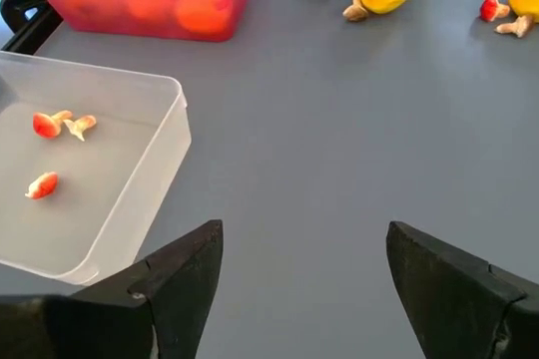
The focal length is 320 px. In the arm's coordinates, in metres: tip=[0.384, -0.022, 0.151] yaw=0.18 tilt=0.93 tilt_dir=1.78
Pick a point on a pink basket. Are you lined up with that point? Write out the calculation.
Pink basket: at (203, 20)
Where the gripper would land if it went straight down: (298, 324)
Error right in the picture: about -0.102 m
Error up in the picture: about 0.333 m
Picture right, in the arm's axes = (cos(yaw), sin(yaw)) = (cos(0.18), sin(0.18)) = (0.984, 0.179)
Picture up, in the arm's axes = (-sin(yaw), cos(yaw)) = (-0.179, 0.984)
Move = error right * picture right + error up * picture up = -0.102 * (0.984, 0.179) + 0.333 * (-0.179, 0.984) = (-0.160, 0.309) m
Goal = tip + move = (0.384, -0.022) + (-0.160, 0.309) = (0.224, 0.287) m
Distance to move = sqrt((-0.160)^2 + 0.309^2) = 0.348 m
Lined up (within 0.02 m)? 0.348 >= 0.02, so no
